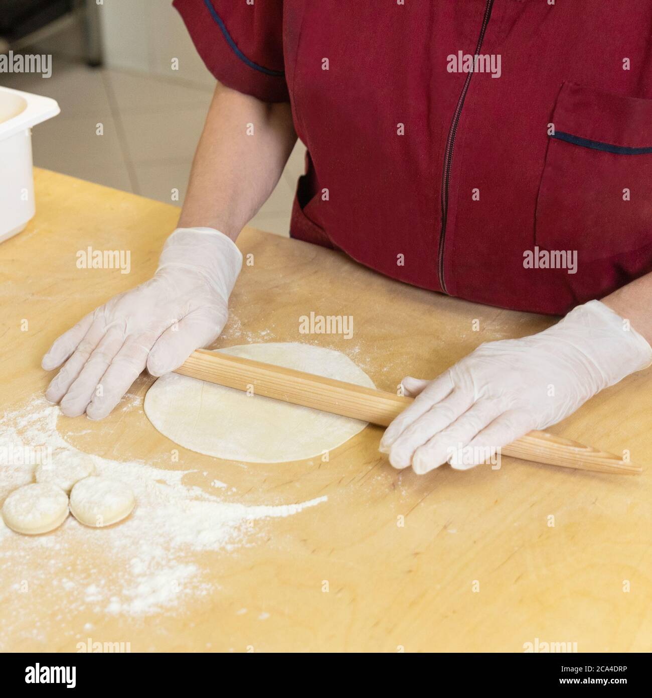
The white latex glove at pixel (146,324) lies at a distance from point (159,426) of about 115 millimeters.
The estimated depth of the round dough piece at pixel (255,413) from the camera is 1007 millimeters.
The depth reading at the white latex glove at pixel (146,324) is 1063 millimeters.
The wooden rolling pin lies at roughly 978 millimeters from the camera.
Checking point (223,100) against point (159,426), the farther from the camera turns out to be point (223,100).
